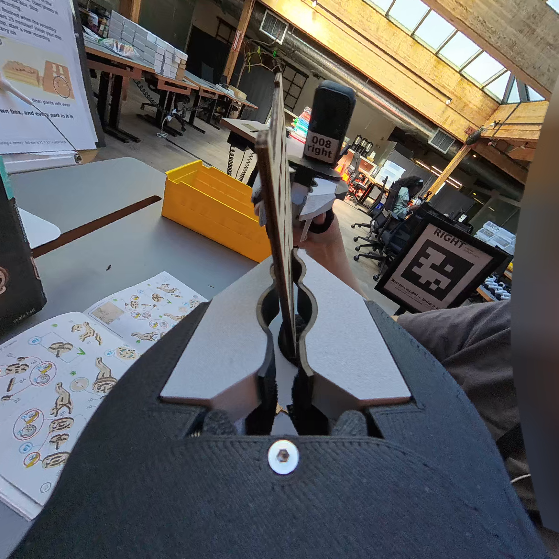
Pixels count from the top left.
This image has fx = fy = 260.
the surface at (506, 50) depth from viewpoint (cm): 317.9
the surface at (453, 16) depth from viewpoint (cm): 309.2
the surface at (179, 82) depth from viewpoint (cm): 293.9
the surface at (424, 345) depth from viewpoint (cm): 41.4
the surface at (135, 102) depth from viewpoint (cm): 408.2
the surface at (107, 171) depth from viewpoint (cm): 65.4
